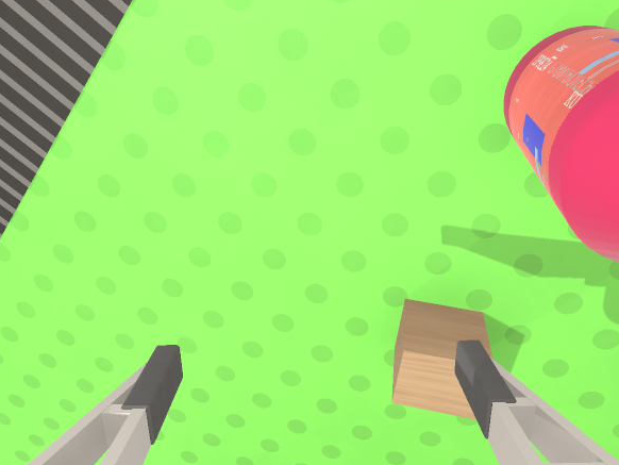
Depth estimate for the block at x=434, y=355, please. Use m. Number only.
0.23
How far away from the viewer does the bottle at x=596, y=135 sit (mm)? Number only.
120
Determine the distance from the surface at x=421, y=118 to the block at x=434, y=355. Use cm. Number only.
12
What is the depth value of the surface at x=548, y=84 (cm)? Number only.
16
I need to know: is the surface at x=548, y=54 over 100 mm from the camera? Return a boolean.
true
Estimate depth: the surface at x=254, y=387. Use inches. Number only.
13
